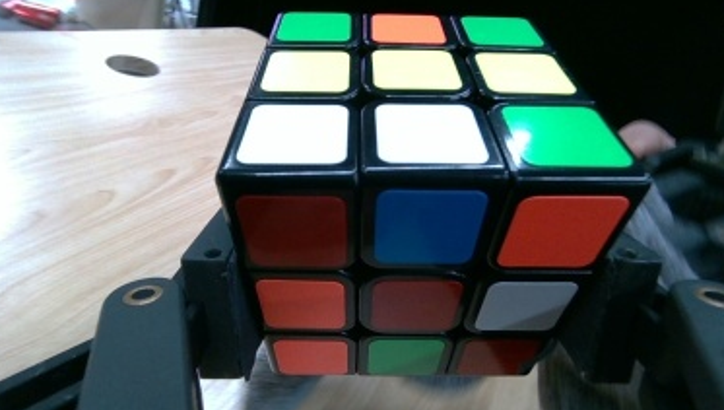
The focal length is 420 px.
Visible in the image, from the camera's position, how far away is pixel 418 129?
0.069 metres

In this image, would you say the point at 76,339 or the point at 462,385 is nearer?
the point at 76,339

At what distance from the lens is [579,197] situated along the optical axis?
0.215ft

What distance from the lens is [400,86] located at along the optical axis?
7.8 centimetres

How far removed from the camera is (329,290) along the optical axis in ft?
0.264

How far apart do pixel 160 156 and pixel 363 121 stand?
0.299m

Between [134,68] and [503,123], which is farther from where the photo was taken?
[134,68]

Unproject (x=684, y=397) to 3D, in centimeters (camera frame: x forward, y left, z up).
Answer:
(6.6, -5.0, -3.0)

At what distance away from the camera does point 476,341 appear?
0.091m

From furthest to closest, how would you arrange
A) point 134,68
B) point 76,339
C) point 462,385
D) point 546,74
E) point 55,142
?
point 134,68 > point 55,142 > point 462,385 > point 76,339 > point 546,74

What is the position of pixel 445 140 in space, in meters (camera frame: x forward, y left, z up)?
(0.067, -0.013, 0.010)

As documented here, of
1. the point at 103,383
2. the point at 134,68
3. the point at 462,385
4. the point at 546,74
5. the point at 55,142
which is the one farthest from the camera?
the point at 134,68

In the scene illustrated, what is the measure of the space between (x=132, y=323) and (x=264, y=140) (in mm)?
34

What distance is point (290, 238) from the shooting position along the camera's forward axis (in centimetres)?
7.1

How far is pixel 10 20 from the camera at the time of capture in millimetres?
1618

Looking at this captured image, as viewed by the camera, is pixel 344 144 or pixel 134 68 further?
pixel 134 68

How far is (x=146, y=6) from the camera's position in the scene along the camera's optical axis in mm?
1646

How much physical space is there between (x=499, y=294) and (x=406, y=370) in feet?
0.109

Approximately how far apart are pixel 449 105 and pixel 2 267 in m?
0.244

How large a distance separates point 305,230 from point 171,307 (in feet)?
0.080

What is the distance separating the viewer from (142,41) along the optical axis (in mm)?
475

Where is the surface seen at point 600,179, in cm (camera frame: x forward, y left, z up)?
(6.4, -3.6, 0.4)

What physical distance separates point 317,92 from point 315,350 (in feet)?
0.185
